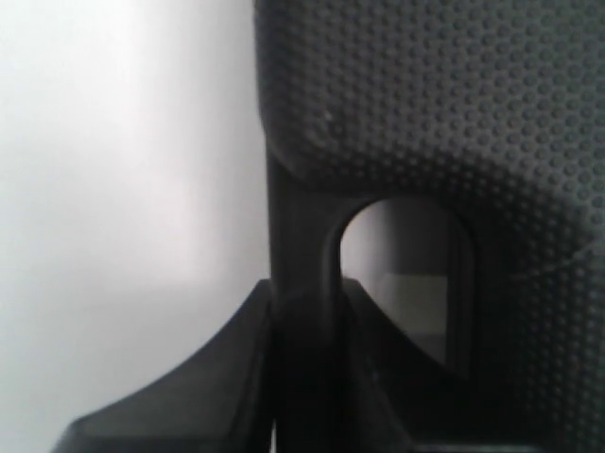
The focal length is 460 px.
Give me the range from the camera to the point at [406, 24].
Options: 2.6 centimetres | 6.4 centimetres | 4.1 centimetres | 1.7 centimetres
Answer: 6.4 centimetres
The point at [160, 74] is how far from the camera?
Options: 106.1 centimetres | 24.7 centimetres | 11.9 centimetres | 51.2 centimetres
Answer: 11.9 centimetres
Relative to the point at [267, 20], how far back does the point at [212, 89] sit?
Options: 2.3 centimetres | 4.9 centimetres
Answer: 4.9 centimetres
